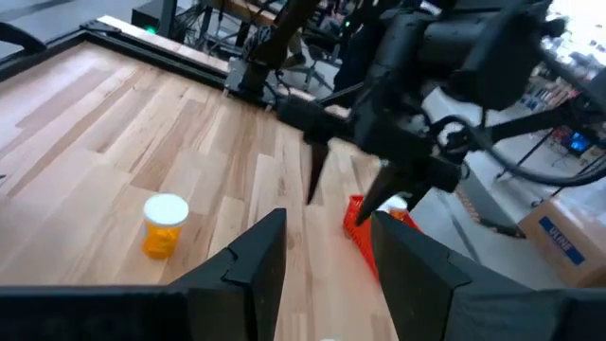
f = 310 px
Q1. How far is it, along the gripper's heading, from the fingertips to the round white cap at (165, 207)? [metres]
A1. The approach-axis offset between the TCP and the round white cap at (165, 207) is 0.201 m.

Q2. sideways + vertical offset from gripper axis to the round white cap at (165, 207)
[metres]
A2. The sideways and vertical offset from the gripper's axis to the round white cap at (165, 207) is 0.162 m left and 0.092 m down.

